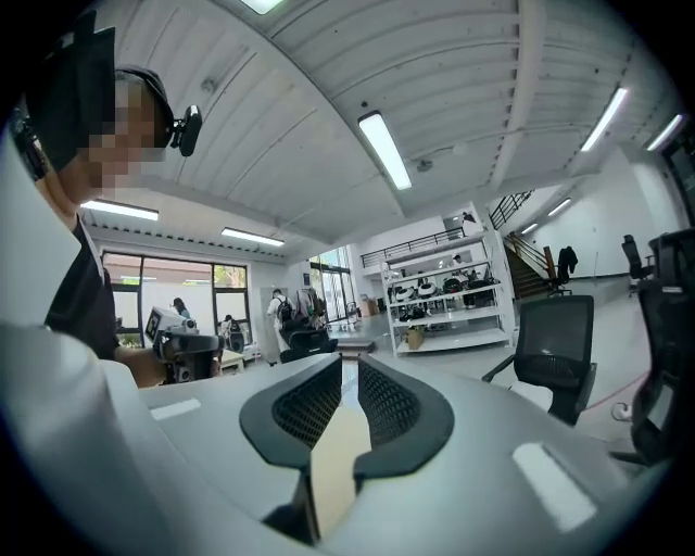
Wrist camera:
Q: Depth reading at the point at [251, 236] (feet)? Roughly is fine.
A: 8 ft
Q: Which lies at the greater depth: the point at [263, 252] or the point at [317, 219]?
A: The point at [263, 252]
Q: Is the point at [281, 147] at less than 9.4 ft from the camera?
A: Yes
